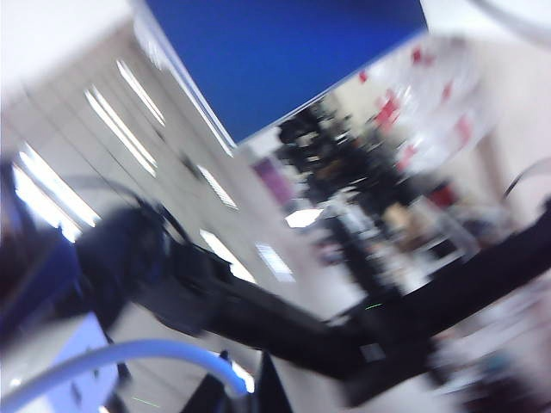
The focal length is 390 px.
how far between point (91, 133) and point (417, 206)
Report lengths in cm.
I get 293.3 cm.
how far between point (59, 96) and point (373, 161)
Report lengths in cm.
I get 278.5 cm.
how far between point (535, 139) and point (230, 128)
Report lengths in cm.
I get 154.8 cm.
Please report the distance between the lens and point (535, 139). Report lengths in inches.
Close to 67.8 in.
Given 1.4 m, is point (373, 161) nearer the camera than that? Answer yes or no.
No.
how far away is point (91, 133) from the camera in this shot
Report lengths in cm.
The camera is 364.4 cm from point (91, 133).
